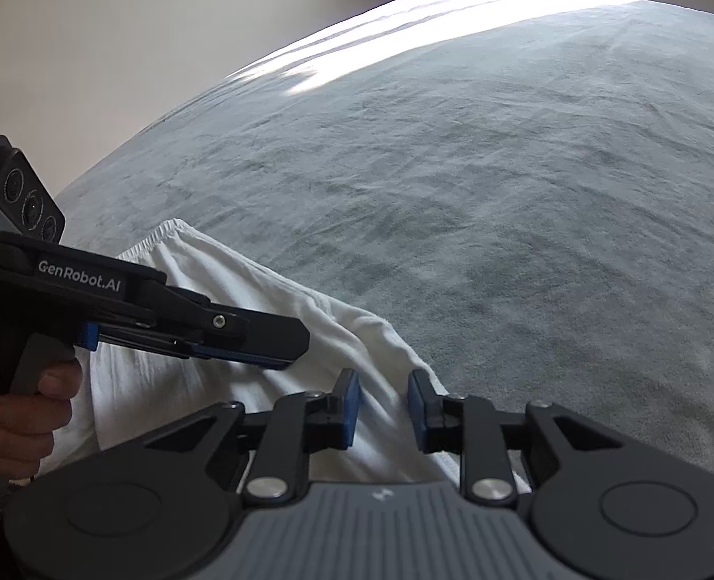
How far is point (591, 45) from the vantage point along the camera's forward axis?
0.418 metres

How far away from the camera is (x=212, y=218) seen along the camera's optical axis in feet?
1.144

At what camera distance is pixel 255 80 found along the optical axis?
0.813 m

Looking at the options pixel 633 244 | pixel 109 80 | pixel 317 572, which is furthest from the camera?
pixel 109 80

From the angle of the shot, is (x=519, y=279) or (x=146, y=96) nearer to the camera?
(x=519, y=279)

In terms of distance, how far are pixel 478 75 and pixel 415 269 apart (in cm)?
33.8

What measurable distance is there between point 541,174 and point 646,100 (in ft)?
0.648

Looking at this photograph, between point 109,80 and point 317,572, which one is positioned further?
point 109,80

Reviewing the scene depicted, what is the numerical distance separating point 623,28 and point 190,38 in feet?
5.530

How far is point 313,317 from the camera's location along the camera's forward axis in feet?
0.599

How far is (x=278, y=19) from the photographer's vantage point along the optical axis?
159.1 centimetres

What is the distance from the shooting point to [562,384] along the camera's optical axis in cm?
14.4

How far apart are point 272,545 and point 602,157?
30.3 cm

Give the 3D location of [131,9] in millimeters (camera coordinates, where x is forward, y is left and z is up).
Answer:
(1102, 995, 1192)

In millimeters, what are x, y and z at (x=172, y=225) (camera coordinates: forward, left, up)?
(336, 178, 61)

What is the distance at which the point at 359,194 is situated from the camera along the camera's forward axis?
0.290 metres

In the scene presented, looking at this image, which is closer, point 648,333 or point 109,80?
point 648,333

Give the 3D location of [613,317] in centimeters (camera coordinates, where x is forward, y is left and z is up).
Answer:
(15.4, -12.2, -1.3)

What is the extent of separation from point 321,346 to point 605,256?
157 mm

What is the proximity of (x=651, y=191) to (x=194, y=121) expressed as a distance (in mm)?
831

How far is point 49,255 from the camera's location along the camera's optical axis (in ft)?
0.334

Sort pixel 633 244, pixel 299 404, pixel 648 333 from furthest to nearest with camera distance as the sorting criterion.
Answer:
pixel 633 244 → pixel 648 333 → pixel 299 404

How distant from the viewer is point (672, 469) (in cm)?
4.7
